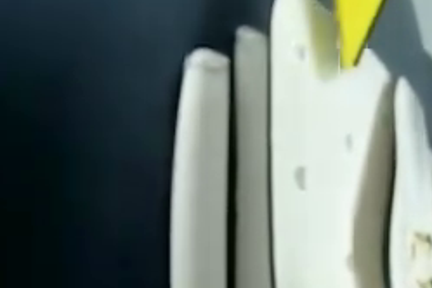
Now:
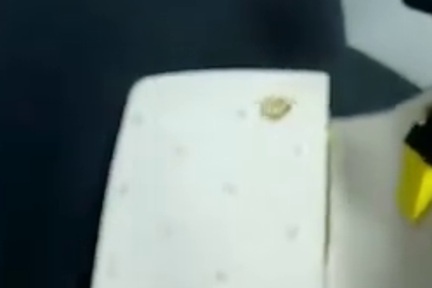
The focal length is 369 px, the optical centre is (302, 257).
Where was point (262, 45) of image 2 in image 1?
hidden
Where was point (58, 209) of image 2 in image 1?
[128, 137]
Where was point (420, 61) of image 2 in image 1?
out of view
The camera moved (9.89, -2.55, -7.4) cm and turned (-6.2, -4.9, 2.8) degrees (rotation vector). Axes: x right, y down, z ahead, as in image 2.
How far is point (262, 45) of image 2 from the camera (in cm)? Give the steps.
In image 1: hidden, so can't triangulate
Estimated depth ~ 31.7 cm
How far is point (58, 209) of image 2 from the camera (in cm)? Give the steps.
In image 1: (128, 137)
Lens distortion: too large to triangulate
Estimated depth ~ 19.9 cm
